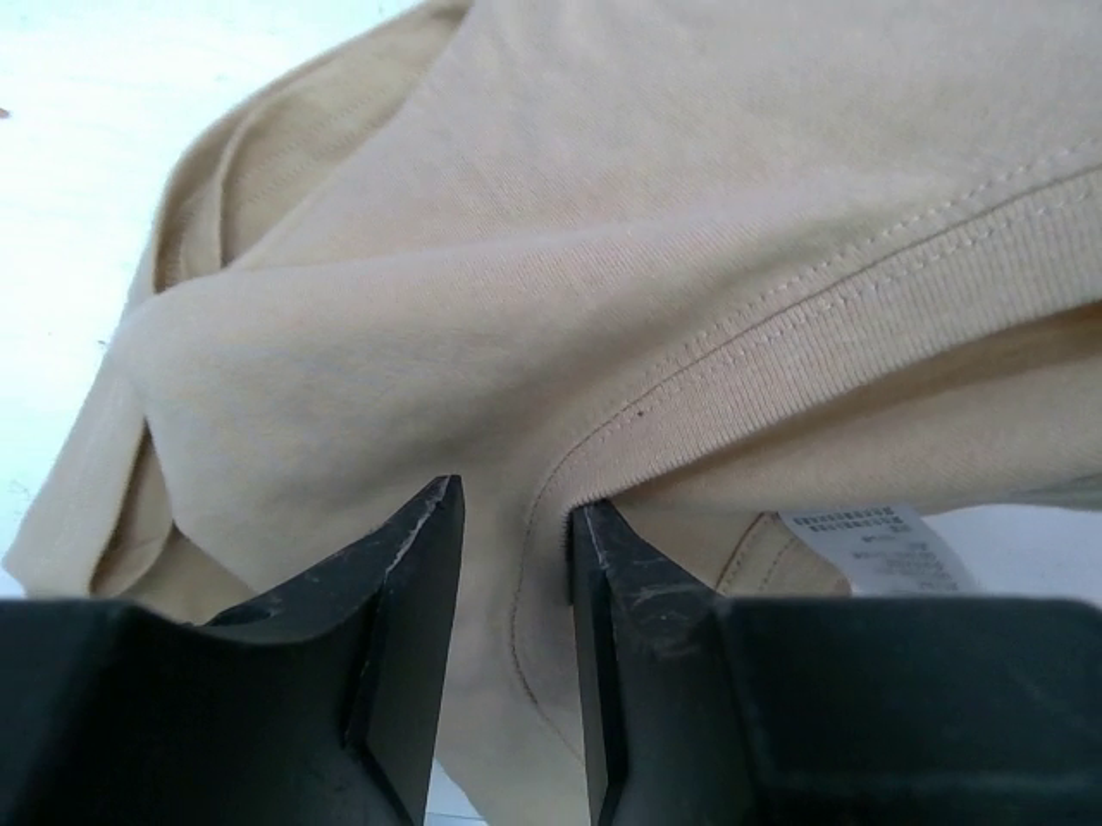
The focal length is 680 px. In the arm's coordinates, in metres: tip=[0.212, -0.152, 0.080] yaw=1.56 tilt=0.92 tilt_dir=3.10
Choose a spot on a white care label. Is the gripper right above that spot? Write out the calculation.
White care label: pixel (885, 549)
Going straight down, the gripper lands at: (513, 495)
Error right in the image ≈ 0.086 m
Error up in the image ≈ -0.013 m
Image right, in the arm's axes = (cos(yaw), sin(yaw)) = (cos(1.56), sin(1.56)) = (0.011, 1.000)
Image up, in the arm's axes = (-sin(yaw), cos(yaw)) = (-1.000, 0.011)
Move = error right · image right + error up · image up = 0.086 · (0.011, 1.000) + (-0.013) · (-1.000, 0.011) = (0.014, 0.086) m
Goal = tip + move = (0.212, -0.152) + (0.014, 0.086) = (0.226, -0.066) m
Distance to move = √(0.014² + 0.086²) = 0.087 m
Lined up (within 0.02 m)? 0.087 ≥ 0.02, so no
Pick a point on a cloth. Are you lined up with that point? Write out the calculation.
Cloth: pixel (710, 265)
Going straight down, the gripper lands at: (513, 495)
Error right in the image ≈ 0.034 m
Error up in the image ≈ 0.041 m
Image right, in the arm's axes = (cos(yaw), sin(yaw)) = (cos(1.56), sin(1.56)) = (0.011, 1.000)
Image up, in the arm's axes = (-sin(yaw), cos(yaw)) = (-1.000, 0.011)
Move = error right · image right + error up · image up = 0.034 · (0.011, 1.000) + 0.041 · (-1.000, 0.011) = (-0.041, 0.034) m
Goal = tip + move = (0.212, -0.152) + (-0.041, 0.034) = (0.171, -0.118) m
Distance to move = √((-0.041)² + 0.034²) = 0.053 m
Lined up (within 0.02 m)? 0.053 ≥ 0.02, so no
